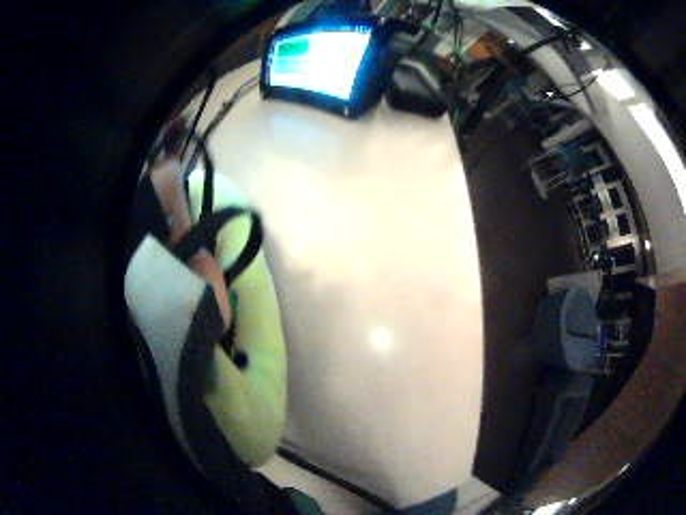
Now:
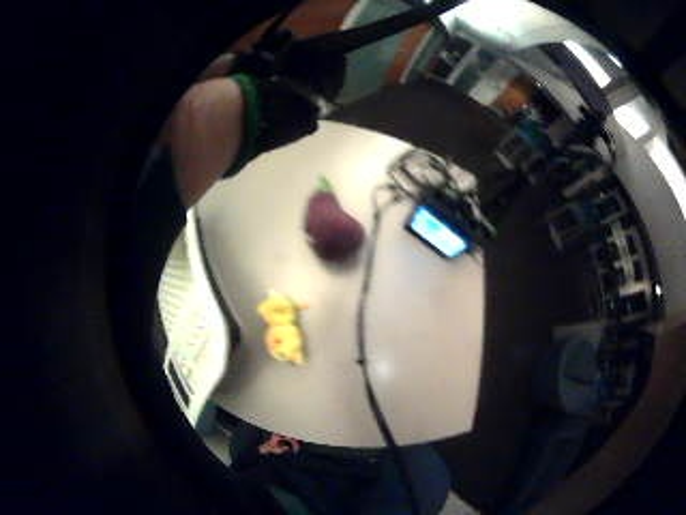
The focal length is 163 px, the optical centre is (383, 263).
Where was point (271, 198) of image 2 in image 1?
out of view
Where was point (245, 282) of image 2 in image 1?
out of view
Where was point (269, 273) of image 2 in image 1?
out of view
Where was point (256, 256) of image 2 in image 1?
out of view
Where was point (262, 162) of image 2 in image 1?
out of view
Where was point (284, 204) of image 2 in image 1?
out of view
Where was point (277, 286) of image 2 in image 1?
out of view
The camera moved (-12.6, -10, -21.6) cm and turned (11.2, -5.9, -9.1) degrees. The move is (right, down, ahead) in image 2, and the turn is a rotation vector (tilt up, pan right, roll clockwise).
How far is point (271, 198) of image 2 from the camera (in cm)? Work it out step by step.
Match in image 1: out of view, so can't triangulate
Depth by eye ≈ 29.7 cm
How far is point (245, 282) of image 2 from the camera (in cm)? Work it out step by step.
Match in image 1: out of view, so can't triangulate
Depth by eye ≈ 24.1 cm
